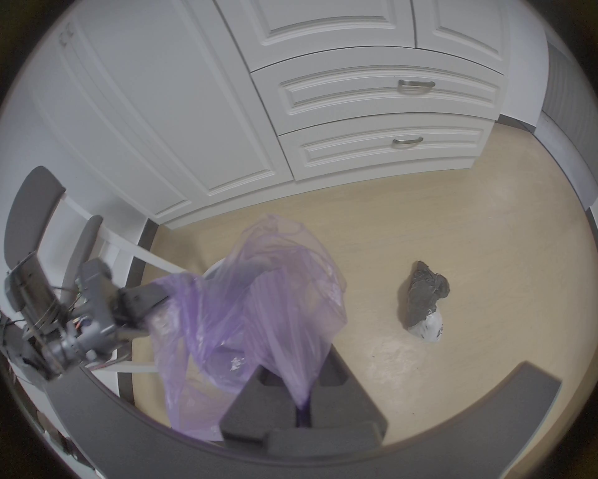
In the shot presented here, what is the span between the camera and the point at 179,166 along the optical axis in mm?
450

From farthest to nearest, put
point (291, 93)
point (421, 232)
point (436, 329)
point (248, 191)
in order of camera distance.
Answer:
point (248, 191) → point (421, 232) → point (291, 93) → point (436, 329)

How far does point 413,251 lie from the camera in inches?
16.45

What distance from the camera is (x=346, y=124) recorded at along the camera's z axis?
38.1cm

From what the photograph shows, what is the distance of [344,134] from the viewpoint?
16.13 inches

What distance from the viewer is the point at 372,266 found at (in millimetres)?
436

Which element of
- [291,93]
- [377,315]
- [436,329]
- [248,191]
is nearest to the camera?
[436,329]

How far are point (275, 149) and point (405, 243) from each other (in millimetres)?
487

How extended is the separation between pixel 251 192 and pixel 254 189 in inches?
1.39

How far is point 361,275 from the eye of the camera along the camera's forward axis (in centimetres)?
43.3

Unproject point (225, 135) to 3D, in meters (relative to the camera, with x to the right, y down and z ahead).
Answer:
(-0.212, -0.300, 0.390)

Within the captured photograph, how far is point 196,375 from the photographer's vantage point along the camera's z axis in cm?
39.7

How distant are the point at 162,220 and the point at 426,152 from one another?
4.015ft

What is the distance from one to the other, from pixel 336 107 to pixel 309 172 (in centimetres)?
23.5

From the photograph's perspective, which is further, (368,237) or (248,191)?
(248,191)

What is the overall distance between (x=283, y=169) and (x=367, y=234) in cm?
35.1

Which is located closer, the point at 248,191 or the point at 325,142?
the point at 325,142

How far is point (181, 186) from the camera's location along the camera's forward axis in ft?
1.746

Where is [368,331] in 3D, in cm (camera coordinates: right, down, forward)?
(17.9, 23.4, 36.1)

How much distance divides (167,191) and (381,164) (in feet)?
2.767

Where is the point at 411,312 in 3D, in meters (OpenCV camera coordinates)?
(0.264, 0.168, 0.310)

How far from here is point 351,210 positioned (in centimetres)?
54.1
